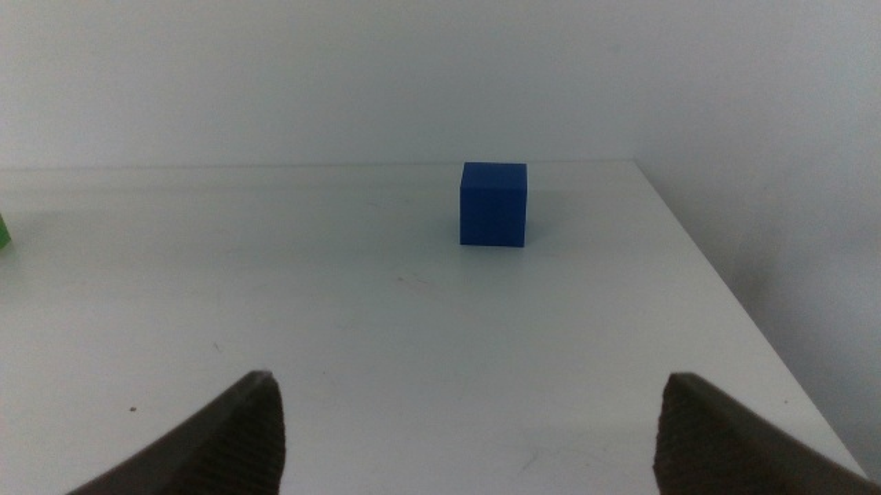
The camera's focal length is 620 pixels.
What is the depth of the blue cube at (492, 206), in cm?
50.5
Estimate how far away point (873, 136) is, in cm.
49.5
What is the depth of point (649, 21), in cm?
58.1
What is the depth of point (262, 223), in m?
0.535
